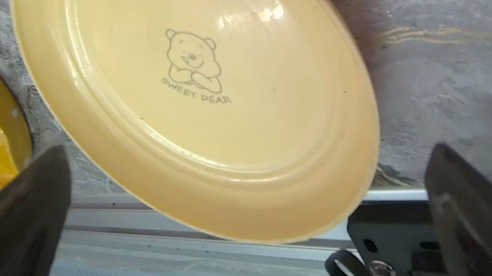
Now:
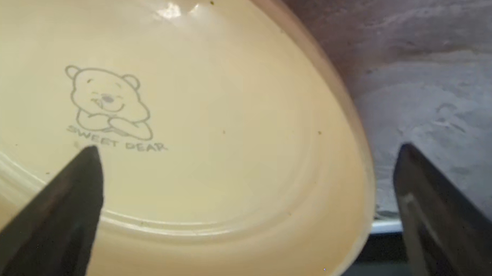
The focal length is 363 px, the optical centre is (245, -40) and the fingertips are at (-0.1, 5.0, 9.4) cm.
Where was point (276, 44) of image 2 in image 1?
[313, 17]
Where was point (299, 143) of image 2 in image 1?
[330, 102]
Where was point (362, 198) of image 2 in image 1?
[372, 149]
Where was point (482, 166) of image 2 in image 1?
[482, 138]
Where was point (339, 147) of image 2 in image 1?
[358, 104]
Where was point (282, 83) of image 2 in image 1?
[317, 49]
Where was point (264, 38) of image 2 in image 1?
[304, 12]
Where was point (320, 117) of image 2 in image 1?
[345, 78]
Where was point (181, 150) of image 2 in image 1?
[242, 104]
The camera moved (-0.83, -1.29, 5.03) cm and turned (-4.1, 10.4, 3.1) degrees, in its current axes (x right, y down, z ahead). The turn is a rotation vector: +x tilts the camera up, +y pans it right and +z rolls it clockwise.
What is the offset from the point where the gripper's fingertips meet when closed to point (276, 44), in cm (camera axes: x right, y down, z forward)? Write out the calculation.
Same point in image 1: (313, 17)
Lens distortion: small
With the camera's turn undone = (313, 17) rotated by (4.1, -10.4, -3.1) degrees = (248, -12)
Disparity in y = -12 − 44 = -56 px
Pixels from centre = -12 − (-40) = 28 px
Depth = (focal length × move down − pixels from centre × move ahead) ÷ disparity = (363 × (-1.29) − 28 × 5.03) ÷ (-56) = (-468.27 − 140.84) ÷ (-56) = -609.11 ÷ (-56) = 10.9 cm
Right of the camera = (x − centre x) × depth ÷ focal length = (276 − 245) × 10.9 ÷ 363 = 0.9 cm
Down from the camera = (y − centre y) × depth ÷ focal length = (44 − (-40)) × 10.9 ÷ 363 = 2.5 cm
Offset = (right, down, depth) − fingertips = (0.9, 2.5, 10.9) − (-0.1, 5.0, 9.4) = (1.0, -2.5, 1.5) cm
Between the fingers? no
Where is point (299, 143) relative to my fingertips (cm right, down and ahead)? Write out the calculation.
Same point in image 1: (330, 102)
Lens distortion: small
With the camera's turn undone = (330, 102) rotated by (4.1, -10.4, -3.1) degrees = (268, 67)
Disparity in y = 67 − 143 = -76 px
Pixels from centre = 67 − (-40) = 107 px
Depth = (focal length × move down − pixels from centre × move ahead) ÷ disparity = (363 × (-1.29) − 107 × 5.03) ÷ (-76) = (-468.27 − 538.21) ÷ (-76) = -1006.48 ÷ (-76) = 13.2 cm
Right of the camera ≈ 2.0 cm
Down from the camera ≈ 6.3 cm
Offset = (right, down, depth) − fingertips = (2.0, 6.3, 13.2) − (-0.1, 5.0, 9.4) = (2.1, 1.3, 3.8) cm
Between the fingers? no
